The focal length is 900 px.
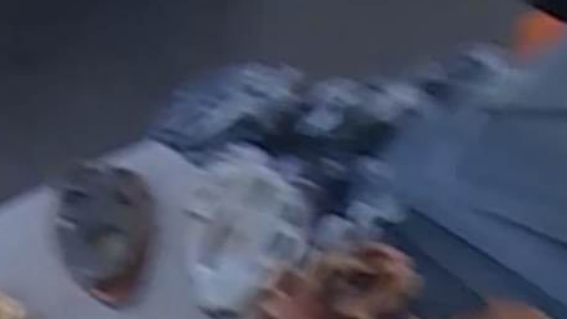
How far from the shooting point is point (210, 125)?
247.4 cm

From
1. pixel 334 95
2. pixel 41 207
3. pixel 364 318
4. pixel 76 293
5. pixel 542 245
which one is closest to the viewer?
pixel 364 318

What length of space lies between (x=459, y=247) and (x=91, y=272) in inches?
31.90

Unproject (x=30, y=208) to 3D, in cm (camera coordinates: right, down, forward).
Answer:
(-31.6, 6.1, 112.6)

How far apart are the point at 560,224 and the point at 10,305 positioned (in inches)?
35.34

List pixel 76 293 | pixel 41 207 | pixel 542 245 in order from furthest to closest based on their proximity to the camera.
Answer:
1. pixel 542 245
2. pixel 41 207
3. pixel 76 293

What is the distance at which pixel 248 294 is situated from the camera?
3.112 ft

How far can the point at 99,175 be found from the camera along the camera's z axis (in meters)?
1.140

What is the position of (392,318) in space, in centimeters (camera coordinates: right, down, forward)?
(10.5, 15.4, 86.4)

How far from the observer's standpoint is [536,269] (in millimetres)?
1496

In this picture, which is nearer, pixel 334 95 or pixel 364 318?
pixel 364 318

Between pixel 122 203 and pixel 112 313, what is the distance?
5.96 inches

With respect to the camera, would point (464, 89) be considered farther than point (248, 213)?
Yes

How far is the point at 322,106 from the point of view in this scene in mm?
2362

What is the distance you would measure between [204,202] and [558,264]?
26.11 inches

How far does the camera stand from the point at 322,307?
859 millimetres

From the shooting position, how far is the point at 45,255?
3.493 feet

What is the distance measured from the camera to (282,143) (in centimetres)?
219.7

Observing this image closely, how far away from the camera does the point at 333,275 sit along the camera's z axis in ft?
3.020

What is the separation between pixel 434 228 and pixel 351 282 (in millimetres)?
791

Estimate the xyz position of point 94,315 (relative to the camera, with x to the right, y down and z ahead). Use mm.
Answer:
(-211, 175, 1000)

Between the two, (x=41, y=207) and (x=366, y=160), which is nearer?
(x=41, y=207)

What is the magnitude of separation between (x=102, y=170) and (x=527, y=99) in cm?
85.8
